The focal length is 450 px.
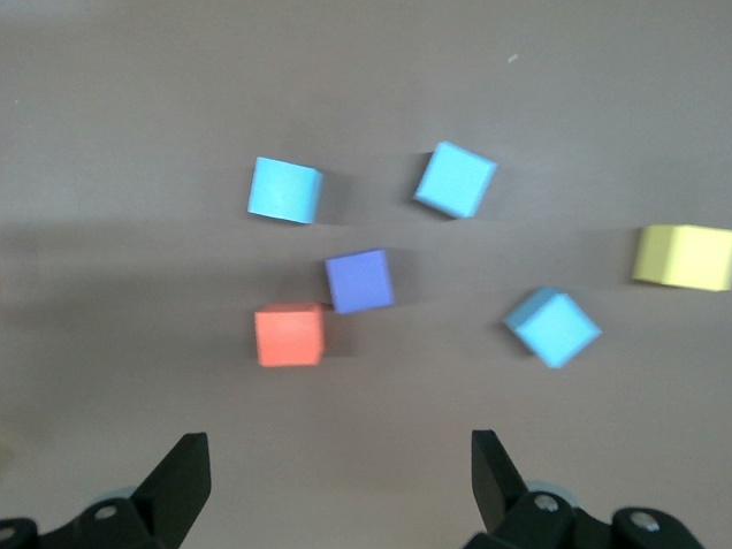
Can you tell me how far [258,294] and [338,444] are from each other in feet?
0.709

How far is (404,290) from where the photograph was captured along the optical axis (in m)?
0.535

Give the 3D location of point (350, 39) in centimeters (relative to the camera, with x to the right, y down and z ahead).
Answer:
(-1.7, -26.4, 50.0)

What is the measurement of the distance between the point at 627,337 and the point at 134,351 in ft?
1.988

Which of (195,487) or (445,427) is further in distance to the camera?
(445,427)

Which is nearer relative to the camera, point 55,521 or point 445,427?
point 445,427

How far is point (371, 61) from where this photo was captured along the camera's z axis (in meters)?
0.503

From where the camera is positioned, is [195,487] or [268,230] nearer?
[195,487]

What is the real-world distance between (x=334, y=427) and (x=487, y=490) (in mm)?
457

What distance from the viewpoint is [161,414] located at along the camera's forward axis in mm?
568

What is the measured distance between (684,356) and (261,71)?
0.599 m

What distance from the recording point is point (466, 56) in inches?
19.53

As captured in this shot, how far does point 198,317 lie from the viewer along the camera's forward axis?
1.808ft

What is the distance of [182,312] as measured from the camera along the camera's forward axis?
21.69 inches

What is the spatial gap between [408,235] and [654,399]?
360 millimetres

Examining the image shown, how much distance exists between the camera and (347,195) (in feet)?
1.723

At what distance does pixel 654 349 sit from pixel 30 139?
79.1 centimetres

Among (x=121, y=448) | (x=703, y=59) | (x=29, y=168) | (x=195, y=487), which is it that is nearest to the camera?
(x=195, y=487)

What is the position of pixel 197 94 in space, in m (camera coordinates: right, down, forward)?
(-0.196, -0.209, 0.518)

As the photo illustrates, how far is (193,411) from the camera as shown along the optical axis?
566 millimetres

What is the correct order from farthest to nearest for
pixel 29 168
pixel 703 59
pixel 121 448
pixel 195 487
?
pixel 121 448 → pixel 29 168 → pixel 703 59 → pixel 195 487

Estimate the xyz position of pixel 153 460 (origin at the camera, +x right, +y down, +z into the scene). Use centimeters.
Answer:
(-27.6, 24.3, 57.6)

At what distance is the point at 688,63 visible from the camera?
1.584ft
